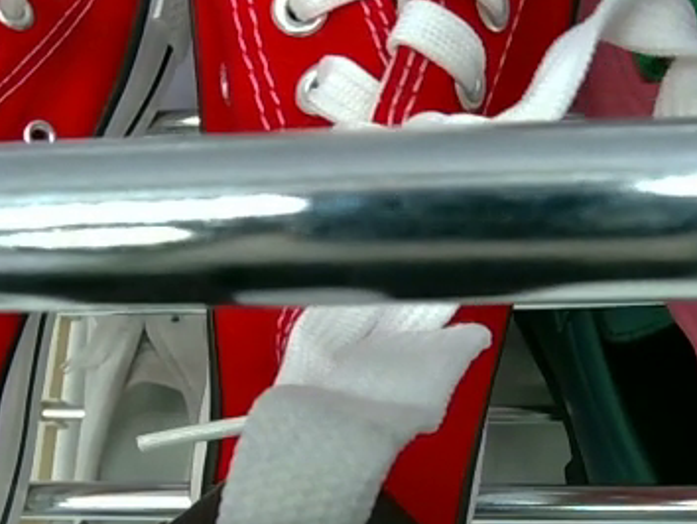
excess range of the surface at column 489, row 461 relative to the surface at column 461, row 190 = 30.4 cm
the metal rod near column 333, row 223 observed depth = 7.0 cm
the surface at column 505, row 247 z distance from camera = 7.0 cm
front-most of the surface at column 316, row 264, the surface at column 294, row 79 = the surface at column 316, row 264
